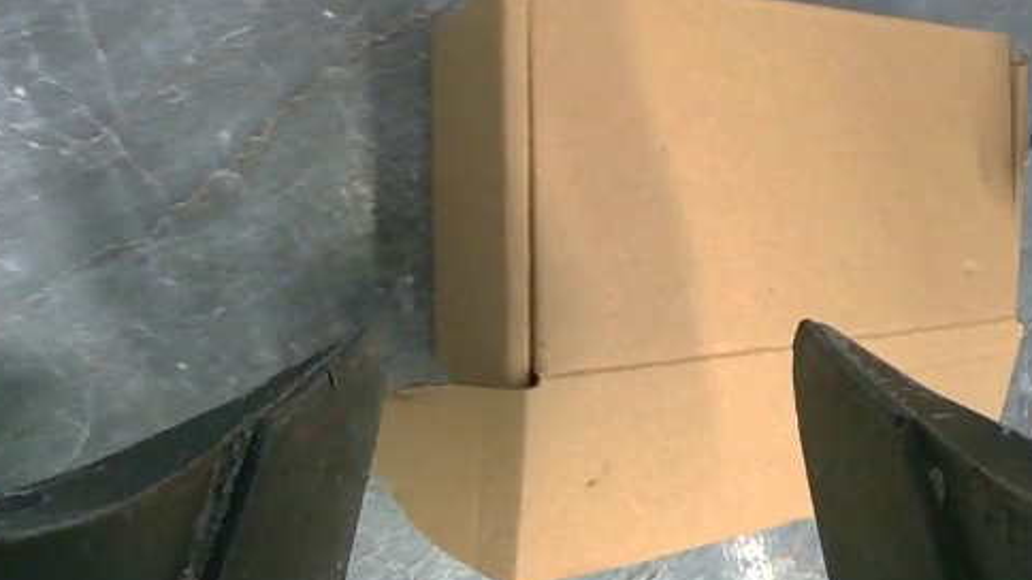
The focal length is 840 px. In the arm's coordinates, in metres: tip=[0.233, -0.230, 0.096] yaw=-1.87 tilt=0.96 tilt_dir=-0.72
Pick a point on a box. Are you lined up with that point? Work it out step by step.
Box: pixel (681, 171)
Going straight down, the gripper lands at: (493, 324)
Gap right in the image ≈ 0.045 m
Gap up in the image ≈ 0.034 m
Image right, in the arm's axes = (cos(yaw), sin(yaw)) = (cos(-1.87), sin(-1.87)) = (-0.295, -0.956)
Image up, in the arm's axes = (-sin(yaw), cos(yaw)) = (0.956, -0.295)
Move = gap right · image right + gap up · image up = 0.045 · (-0.295, -0.956) + 0.034 · (0.956, -0.295) = (0.019, -0.053) m
New position = tip + move = (0.233, -0.230) + (0.019, -0.053) = (0.252, -0.283) m
Distance to move = √(0.019² + (-0.053)²) = 0.056 m
Lined up (within 0.02 m)? 0.056 ≥ 0.02, so no
